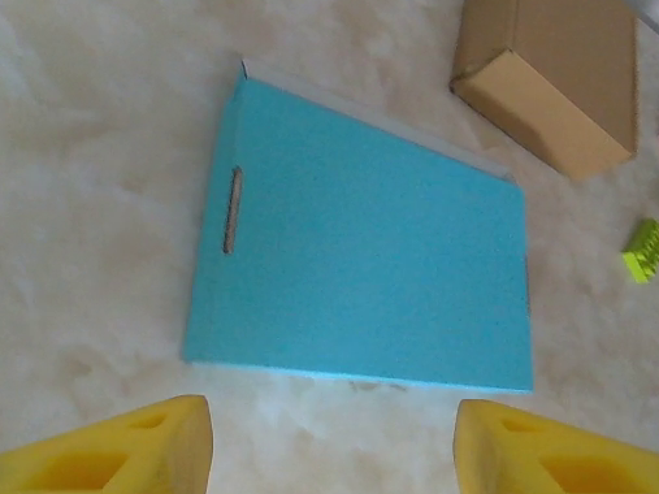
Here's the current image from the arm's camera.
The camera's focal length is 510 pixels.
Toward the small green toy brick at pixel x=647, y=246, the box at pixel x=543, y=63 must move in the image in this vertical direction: down.
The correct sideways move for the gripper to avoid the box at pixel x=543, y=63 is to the left.
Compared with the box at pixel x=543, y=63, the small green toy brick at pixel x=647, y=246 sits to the right in the photo.
